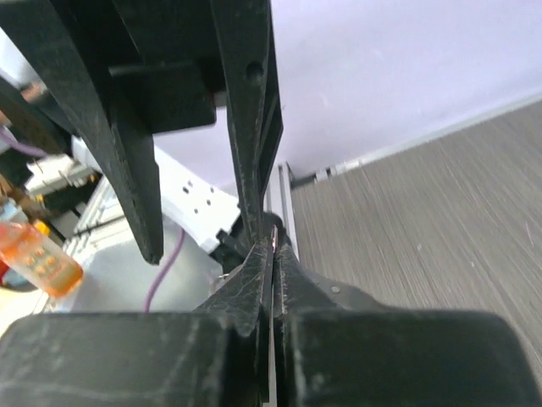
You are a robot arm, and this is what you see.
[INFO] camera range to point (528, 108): 59.6 cm.
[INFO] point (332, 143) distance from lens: 74.2 cm.
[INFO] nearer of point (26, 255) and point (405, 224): Point (405, 224).
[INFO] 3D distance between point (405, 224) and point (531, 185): 17.4 cm.
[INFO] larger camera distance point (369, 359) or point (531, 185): Point (531, 185).
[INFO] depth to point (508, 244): 43.7 cm.
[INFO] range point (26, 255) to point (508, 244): 76.9 cm.
